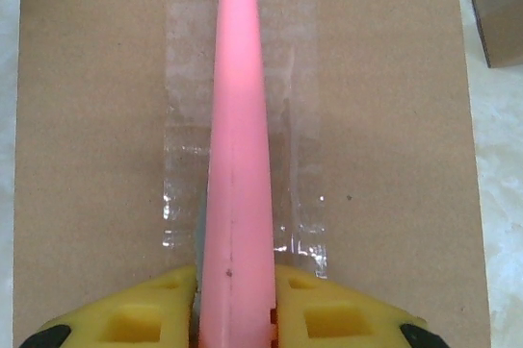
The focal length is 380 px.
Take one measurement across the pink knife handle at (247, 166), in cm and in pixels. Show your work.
Actual size ≈ 1.1 cm
Edge pixels: (209, 165), (269, 168)
Size in pixels = √((269 - 209)² + (168 - 165)²) = 60 px
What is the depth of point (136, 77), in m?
0.109
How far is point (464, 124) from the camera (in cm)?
10.9
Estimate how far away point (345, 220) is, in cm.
9.9
